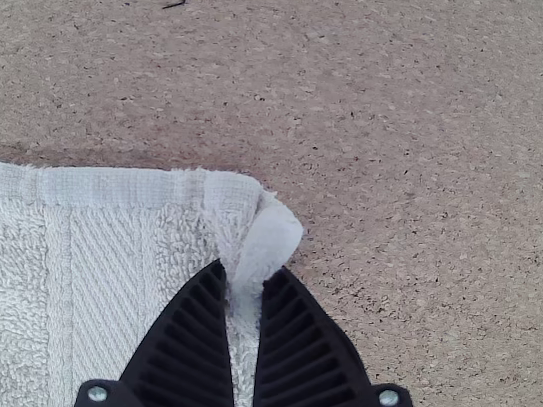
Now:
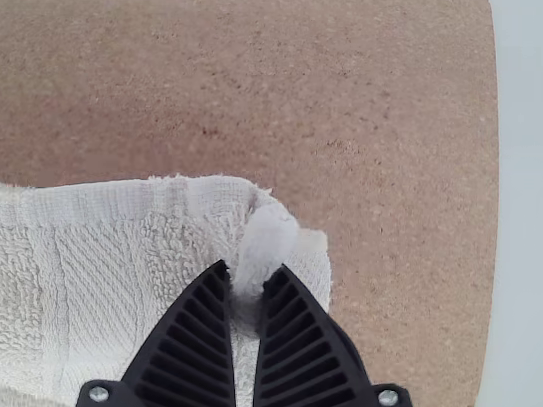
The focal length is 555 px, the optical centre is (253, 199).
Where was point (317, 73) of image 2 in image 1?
[495, 264]
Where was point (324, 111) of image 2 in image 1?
[499, 330]
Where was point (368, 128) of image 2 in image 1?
out of view
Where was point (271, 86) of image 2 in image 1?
[425, 300]
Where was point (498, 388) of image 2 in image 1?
out of view
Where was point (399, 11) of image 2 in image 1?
out of view
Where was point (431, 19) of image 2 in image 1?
out of view
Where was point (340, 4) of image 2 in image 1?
[531, 115]
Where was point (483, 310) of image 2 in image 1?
out of view
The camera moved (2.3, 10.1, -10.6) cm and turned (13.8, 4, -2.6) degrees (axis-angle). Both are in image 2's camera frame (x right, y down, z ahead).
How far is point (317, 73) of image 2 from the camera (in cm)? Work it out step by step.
In image 1: (495, 264)
Lens distortion: too large to triangulate
Depth by eye: about 22.6 cm
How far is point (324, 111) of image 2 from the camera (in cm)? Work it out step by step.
In image 1: (499, 330)
Lens distortion: too large to triangulate
Depth by eye: about 22.3 cm
